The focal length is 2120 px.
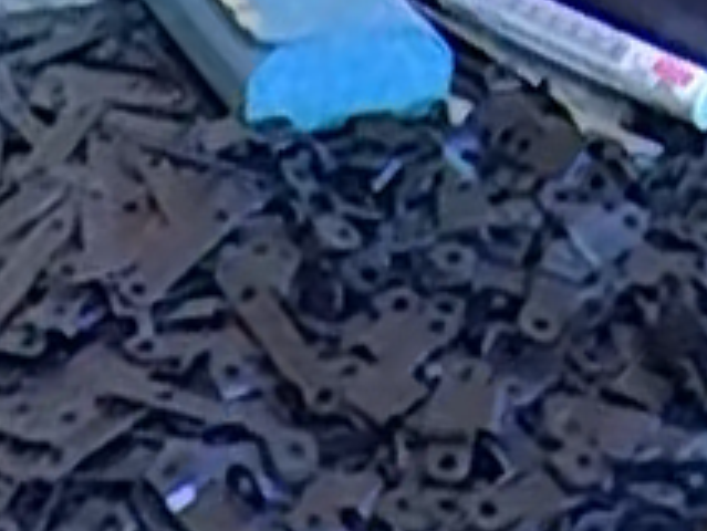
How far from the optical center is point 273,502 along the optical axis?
439mm

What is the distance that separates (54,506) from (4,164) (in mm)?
132

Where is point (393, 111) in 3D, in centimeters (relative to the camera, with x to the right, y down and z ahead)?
(1.1, -4.2, 57.9)

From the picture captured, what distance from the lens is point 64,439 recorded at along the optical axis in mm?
451

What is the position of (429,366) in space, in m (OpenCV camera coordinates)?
(0.017, 0.023, 0.478)

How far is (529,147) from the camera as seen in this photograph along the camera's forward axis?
0.567 metres

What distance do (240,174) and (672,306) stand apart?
119 millimetres

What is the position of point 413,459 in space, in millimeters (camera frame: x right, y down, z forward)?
(13, 42, 454)

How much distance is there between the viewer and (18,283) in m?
0.491

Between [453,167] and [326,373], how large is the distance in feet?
0.320

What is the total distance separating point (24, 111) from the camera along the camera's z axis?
0.565m

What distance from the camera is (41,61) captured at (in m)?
0.601

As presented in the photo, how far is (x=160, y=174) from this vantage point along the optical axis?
1.771ft

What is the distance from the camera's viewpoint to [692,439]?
455 mm

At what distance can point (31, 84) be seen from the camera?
584 mm

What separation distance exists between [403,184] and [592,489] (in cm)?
12.8

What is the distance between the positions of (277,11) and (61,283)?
11.4 centimetres

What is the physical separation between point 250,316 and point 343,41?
4.21 inches
